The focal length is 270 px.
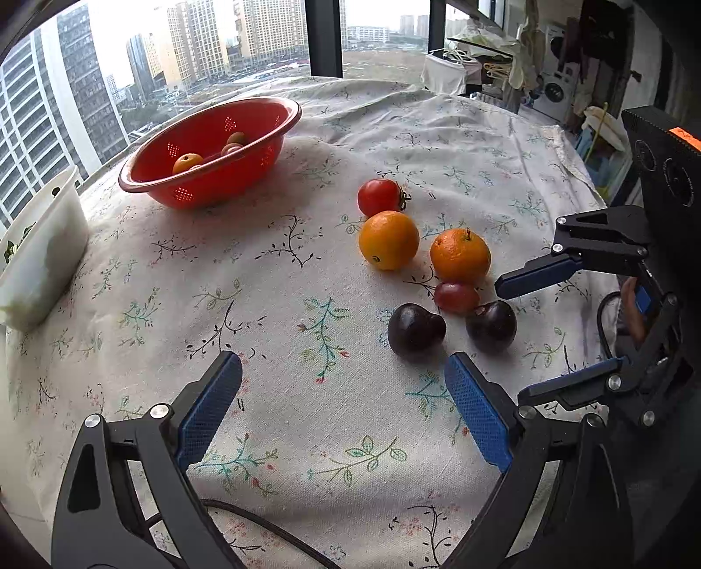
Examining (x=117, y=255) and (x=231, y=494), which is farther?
(x=117, y=255)

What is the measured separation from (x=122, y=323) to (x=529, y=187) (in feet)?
1.49

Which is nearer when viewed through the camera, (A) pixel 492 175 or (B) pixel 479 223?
(B) pixel 479 223

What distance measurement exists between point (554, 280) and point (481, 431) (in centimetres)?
11.4

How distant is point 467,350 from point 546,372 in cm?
6.5

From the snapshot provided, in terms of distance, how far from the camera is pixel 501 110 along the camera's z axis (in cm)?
38.7

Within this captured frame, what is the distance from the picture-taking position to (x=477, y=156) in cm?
30.2

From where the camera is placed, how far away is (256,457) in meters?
0.12

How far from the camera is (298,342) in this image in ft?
0.55

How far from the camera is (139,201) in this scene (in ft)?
0.91

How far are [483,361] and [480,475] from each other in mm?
74

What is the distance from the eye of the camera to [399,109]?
409mm

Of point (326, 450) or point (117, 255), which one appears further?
point (117, 255)

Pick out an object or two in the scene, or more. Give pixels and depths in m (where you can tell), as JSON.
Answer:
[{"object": "floral cloth", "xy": [272, 280], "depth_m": 0.197}, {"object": "white tub", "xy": [43, 258]}, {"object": "red perforated plastic bowl", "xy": [210, 176], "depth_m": 0.203}]

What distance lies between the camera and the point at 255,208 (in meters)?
0.25

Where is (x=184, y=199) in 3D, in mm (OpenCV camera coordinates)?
(-153, -79, 222)

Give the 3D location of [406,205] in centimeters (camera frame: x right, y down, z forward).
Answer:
(5.8, -6.9, 23.4)

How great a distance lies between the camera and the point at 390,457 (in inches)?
4.78
